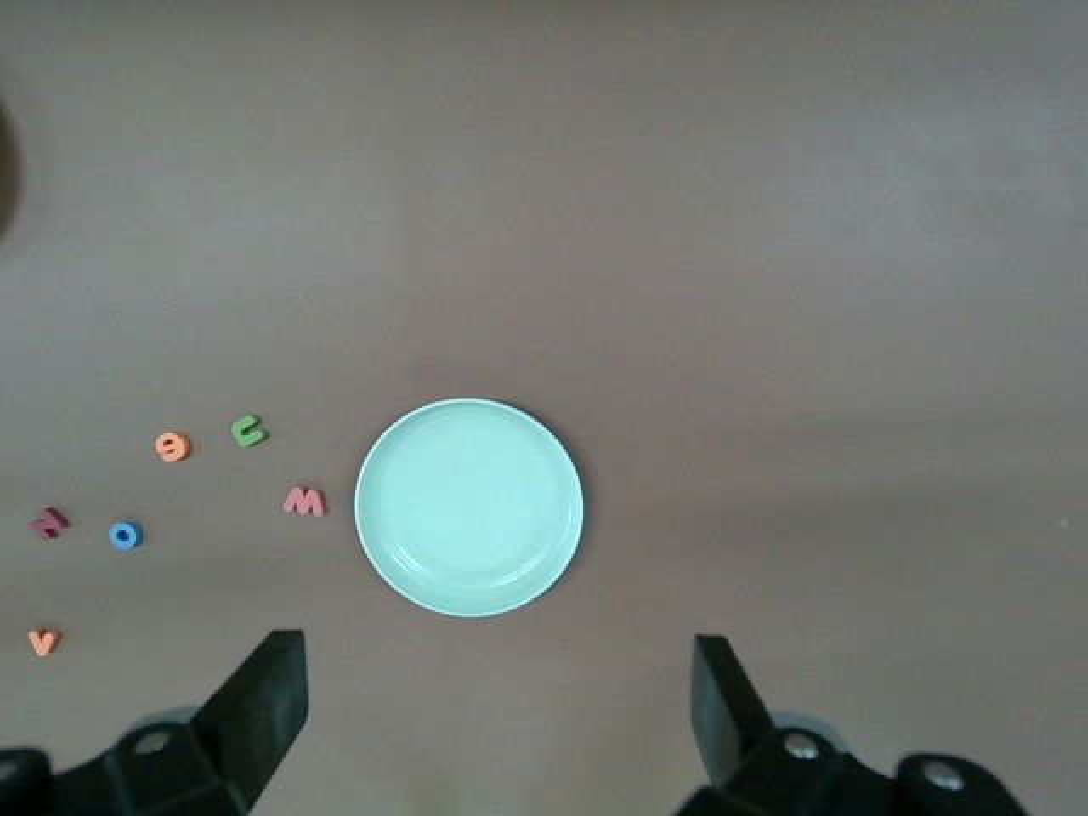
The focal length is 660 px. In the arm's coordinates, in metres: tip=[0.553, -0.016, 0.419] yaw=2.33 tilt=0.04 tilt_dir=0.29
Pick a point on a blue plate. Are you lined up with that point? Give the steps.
Blue plate: at (466, 492)
Going straight down, the gripper lands at: (539, 407)
Offset right in the image ~ -0.066 m
Offset up in the image ~ -0.075 m
Image right, in the arm's axes = (cos(yaw), sin(yaw)) = (cos(2.33), sin(2.33)) = (-0.688, 0.725)
Image up, in the arm's axes = (-sin(yaw), cos(yaw)) = (-0.725, -0.688)
Move = offset right * image right + offset up * image up = -0.066 * (-0.688, 0.725) + (-0.075) * (-0.725, -0.688) = (0.100, 0.004) m
Target = tip + move = (0.553, -0.016) + (0.100, 0.004) = (0.653, -0.012) m
Length of the move = sqrt(0.100**2 + 0.004**2) = 0.100 m
Lined up (within 0.02 m)? 0.100 >= 0.02, so no
